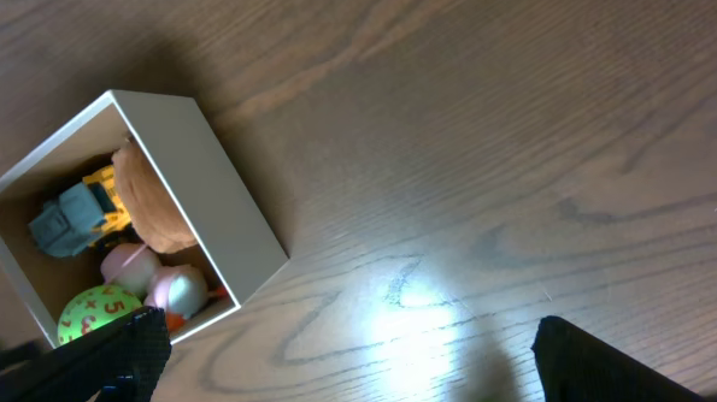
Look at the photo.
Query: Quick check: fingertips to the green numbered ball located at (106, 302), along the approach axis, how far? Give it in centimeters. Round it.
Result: 20 centimeters
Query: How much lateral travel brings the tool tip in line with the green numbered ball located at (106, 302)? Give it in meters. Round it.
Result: 0.21 meters to the left
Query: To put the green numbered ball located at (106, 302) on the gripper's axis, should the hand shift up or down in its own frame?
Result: down
